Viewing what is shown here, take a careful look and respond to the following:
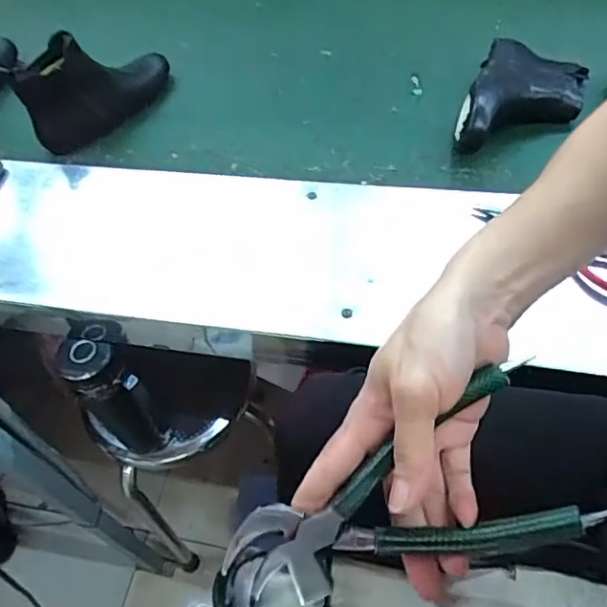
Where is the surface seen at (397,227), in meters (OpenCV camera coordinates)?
(0.117, -0.095, 0.683)

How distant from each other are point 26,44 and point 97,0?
17.8cm

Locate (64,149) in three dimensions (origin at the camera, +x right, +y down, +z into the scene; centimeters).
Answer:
(-35.1, -22.6, 79.6)

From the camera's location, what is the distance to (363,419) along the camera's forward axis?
289 millimetres

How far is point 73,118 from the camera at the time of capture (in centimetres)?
77.1

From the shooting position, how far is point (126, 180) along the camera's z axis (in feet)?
2.399

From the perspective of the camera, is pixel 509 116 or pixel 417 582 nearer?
pixel 417 582

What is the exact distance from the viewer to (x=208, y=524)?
47.91 inches

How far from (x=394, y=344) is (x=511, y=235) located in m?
0.090

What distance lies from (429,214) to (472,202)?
0.169ft

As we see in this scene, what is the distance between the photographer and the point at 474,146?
2.301 feet

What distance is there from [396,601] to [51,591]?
1.098 m

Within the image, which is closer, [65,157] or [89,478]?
[65,157]

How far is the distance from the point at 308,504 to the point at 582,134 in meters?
0.268

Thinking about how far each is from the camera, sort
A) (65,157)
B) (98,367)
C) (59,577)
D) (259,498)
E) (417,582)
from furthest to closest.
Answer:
(59,577), (259,498), (65,157), (98,367), (417,582)

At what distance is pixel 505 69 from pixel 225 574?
0.702 meters

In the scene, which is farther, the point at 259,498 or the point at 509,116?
the point at 259,498

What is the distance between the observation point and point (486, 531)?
281 millimetres

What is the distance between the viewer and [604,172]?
0.309 meters

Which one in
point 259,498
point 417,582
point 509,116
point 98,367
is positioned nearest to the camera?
point 417,582

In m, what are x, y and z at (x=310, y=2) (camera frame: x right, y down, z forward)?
(0.013, -0.584, 1.048)

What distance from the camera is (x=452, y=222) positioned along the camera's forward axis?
25.95 inches

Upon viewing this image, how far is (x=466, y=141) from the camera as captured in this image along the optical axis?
2.270 ft
